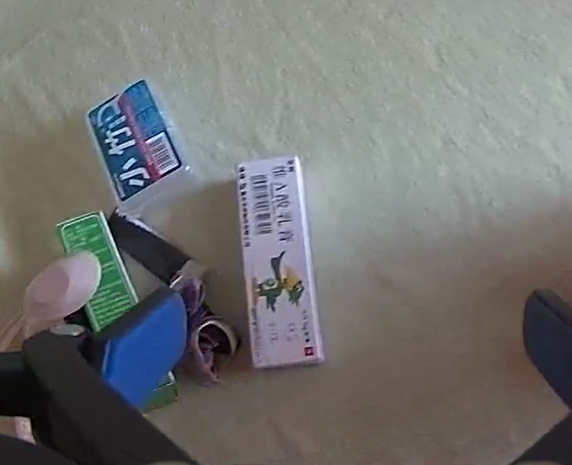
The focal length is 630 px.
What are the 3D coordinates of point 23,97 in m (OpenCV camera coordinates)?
(-0.220, -0.105, 0.482)

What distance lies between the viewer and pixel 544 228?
1.246 ft

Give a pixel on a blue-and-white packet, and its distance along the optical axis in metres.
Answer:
(137,136), 0.406 metres

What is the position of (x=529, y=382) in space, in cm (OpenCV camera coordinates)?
(14.3, 9.4, 35.3)

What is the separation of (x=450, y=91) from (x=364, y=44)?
0.072m

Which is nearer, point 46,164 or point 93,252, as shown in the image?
point 93,252

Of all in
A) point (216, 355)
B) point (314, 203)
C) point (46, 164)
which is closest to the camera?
point (216, 355)

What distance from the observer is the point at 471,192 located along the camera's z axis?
0.393m

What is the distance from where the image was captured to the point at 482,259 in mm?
379

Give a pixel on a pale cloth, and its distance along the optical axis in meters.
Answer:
(57, 289), 0.346 meters

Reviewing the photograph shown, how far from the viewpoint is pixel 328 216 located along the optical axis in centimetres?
40.1

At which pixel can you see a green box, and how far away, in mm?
(111, 291), 357 mm

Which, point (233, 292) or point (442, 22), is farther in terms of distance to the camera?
point (442, 22)

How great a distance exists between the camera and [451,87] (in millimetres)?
419

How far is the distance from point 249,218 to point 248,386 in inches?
4.04

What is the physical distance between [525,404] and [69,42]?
0.436 meters

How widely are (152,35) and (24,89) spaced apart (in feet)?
0.397

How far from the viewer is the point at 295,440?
0.364m

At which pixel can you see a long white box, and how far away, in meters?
(280,259), 0.368 meters

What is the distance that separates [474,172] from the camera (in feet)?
1.303

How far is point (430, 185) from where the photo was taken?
1.306 feet
